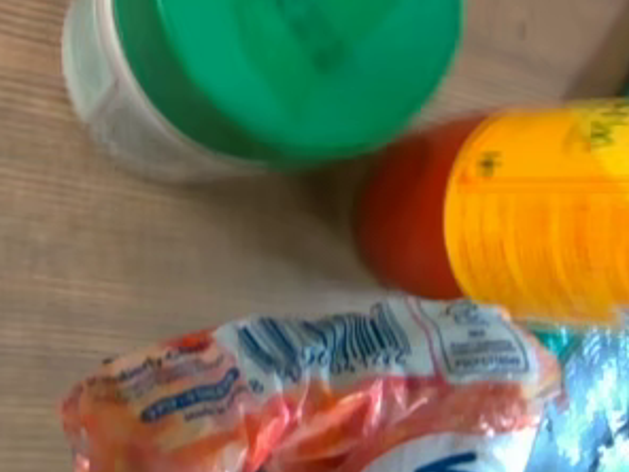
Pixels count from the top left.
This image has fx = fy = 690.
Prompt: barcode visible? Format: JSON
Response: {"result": true}

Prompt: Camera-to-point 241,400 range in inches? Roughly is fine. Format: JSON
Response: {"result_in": 3}

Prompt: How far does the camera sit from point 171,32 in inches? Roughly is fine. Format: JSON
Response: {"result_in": 5}

